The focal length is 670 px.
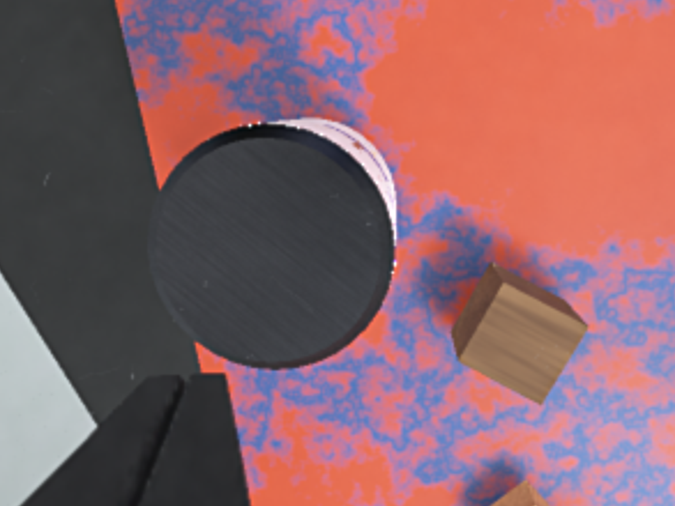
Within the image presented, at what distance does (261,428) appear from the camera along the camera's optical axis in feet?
1.074

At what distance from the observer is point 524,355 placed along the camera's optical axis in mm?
271

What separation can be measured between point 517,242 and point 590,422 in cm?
8.8

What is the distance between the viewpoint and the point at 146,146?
304 mm

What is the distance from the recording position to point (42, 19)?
0.296 m

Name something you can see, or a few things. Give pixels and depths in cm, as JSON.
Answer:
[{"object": "can", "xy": [275, 242], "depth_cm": 19.4}, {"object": "block", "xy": [517, 334], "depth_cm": 26.9}]

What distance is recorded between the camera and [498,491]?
323 mm

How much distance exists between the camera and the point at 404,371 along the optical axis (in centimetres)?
31.5

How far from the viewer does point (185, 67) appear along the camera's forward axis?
0.965ft

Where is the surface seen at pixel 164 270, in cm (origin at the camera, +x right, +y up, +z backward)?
(-5.1, -0.5, -19.9)

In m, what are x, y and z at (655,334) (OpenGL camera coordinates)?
(0.137, -0.035, -0.302)

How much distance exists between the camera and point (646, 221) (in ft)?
0.958
